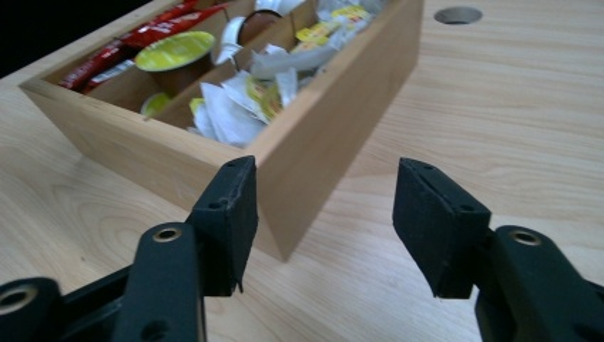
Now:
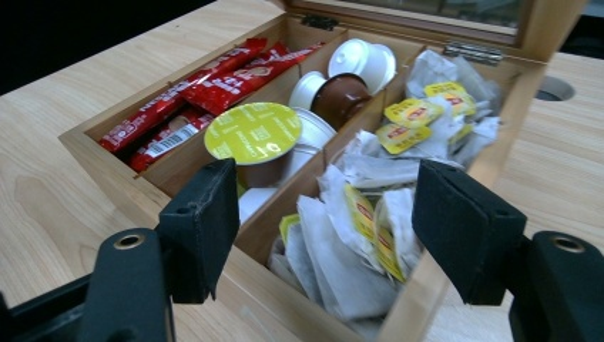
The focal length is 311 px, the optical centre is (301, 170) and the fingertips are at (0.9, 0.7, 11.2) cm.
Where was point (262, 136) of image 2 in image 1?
[180, 51]
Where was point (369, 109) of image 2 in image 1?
[275, 28]
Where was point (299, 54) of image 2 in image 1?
[226, 4]
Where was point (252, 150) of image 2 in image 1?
[172, 60]
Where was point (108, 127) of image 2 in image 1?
[63, 74]
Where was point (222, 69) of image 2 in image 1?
[159, 21]
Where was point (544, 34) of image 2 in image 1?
out of view
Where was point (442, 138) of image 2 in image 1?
[335, 42]
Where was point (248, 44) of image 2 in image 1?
[183, 3]
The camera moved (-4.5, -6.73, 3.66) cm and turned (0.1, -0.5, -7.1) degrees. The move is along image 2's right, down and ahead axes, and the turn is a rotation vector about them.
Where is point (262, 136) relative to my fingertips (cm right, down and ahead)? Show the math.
In image 1: (180, 51)
Lens distortion: small
With the camera's turn undone = (180, 51) rotated by (-0.1, 0.5, 7.1) degrees = (199, 38)
Shift in y = 38 - 136 = -98 px
Pixels from centre = 38 - 170 = -132 px
Depth = (focal length * move down - pixels from centre * move ahead) / shift = (311 * (-6.73) - (-132) * 3.66) / (-98) = (-2093.03 - (-483.12)) / (-98) = -1609.91 / (-98) = 16.4 cm
Right of the camera = (x - centre x) * depth / focal length = (262 - 301) * 16.4 / 311 = -2.1 cm
Down from the camera = (y - centre y) * depth / focal length = (136 - 170) * 16.4 / 311 = -1.8 cm
From the fingertips = (right, down, depth) - fingertips = (-2.1, -1.8, 16.4) - (0.9, 0.7, 11.2) = (-3.0, -2.5, 5.2) cm
Between the fingers? no
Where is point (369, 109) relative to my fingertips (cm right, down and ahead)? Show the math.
In image 1: (275, 28)
Lens distortion: small
With the camera's turn undone = (275, 28) rotated by (-0.1, 0.5, 7.1) degrees = (295, 27)
Shift in y = 27 - 109 = -82 px
Pixels from centre = 27 - 170 = -143 px
Depth = (focal length * move down - pixels from centre * move ahead) / shift = (311 * (-6.73) - (-143) * 3.66) / (-82) = (-2093.03 - (-523.38)) / (-82) = -1569.65 / (-82) = 19.1 cm
Right of the camera = (x - centre x) * depth / focal length = (369 - 301) * 19.1 / 311 = 4.2 cm
Down from the camera = (y - centre y) * depth / focal length = (109 - 170) * 19.1 / 311 = -3.7 cm
From the fingertips = (right, down, depth) - fingertips = (4.2, -3.7, 19.1) - (0.9, 0.7, 11.2) = (3.3, -4.4, 7.9) cm
Between the fingers? no
